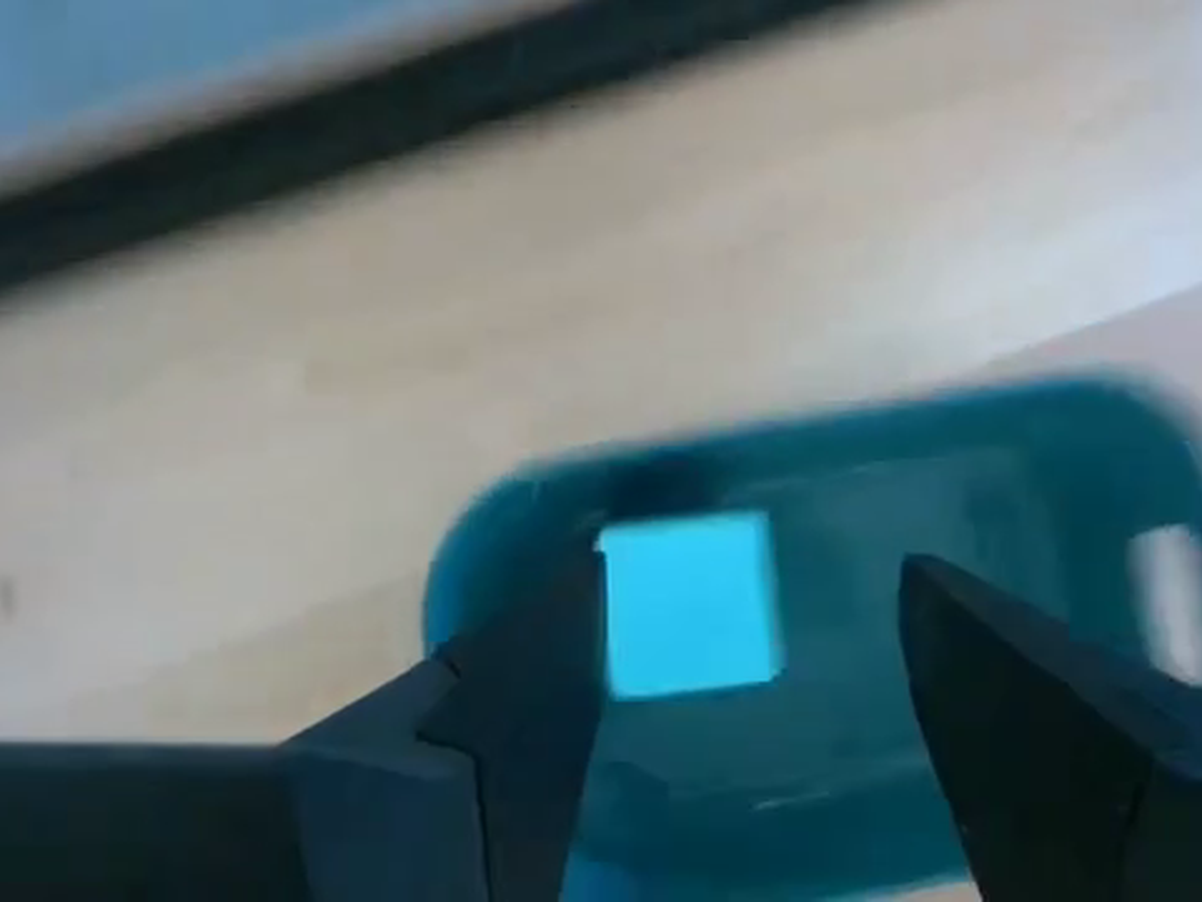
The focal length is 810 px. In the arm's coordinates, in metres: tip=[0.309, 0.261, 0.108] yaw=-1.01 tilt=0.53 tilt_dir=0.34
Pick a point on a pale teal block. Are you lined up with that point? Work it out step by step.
Pale teal block: at (689, 602)
Where the gripper would land: (693, 597)
Offset right in the image ≈ -0.001 m
Offset up in the image ≈ -0.001 m
Image right, in the arm's axes = (cos(yaw), sin(yaw)) = (cos(-1.01), sin(-1.01)) = (0.532, -0.847)
Image up, in the arm's axes = (-sin(yaw), cos(yaw)) = (0.847, 0.532)
Move = offset right × image right + offset up × image up = -0.001 × (0.532, -0.847) + (-0.001) × (0.847, 0.532) = (-0.001, 0.000) m
Goal = tip + move = (0.309, 0.261) + (-0.001, 0.000) = (0.308, 0.261) m
Length of the move = √((-0.001)² + 0.000²) = 0.001 m
Lined up (within 0.02 m)? 0.001 < 0.02, so yes
